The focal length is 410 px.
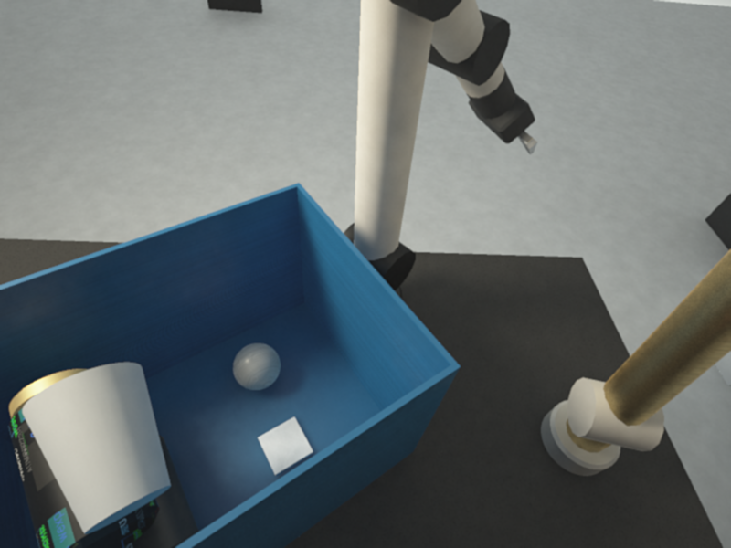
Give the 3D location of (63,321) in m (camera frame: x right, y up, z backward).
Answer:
(-0.286, -0.045, -0.389)

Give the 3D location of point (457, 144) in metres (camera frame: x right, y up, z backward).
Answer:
(0.486, 0.685, -2.179)

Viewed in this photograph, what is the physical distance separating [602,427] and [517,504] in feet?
0.438

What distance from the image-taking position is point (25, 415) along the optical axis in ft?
0.956

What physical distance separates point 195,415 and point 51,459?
0.720 ft

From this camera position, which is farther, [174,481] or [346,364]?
[346,364]

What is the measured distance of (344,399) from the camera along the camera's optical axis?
1.713 feet

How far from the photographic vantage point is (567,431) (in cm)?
48.4

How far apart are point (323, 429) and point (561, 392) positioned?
1.058 ft

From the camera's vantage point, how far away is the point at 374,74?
32.4 centimetres

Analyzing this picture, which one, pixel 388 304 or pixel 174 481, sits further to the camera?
pixel 174 481

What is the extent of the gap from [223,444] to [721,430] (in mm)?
1527

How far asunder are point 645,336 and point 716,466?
0.437 m

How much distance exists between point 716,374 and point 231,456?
1649mm

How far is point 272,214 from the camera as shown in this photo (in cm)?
45.2

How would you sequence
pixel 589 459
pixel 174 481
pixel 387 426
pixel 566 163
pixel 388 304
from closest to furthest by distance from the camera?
pixel 387 426 → pixel 388 304 → pixel 174 481 → pixel 589 459 → pixel 566 163

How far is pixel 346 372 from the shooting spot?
546 millimetres

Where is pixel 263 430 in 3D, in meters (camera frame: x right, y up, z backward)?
(-0.121, -0.187, -0.490)

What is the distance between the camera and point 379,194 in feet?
1.367

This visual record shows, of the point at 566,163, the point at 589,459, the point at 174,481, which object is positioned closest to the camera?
the point at 174,481

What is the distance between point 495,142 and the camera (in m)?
2.225

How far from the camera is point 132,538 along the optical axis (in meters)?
0.348

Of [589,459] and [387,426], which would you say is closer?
[387,426]
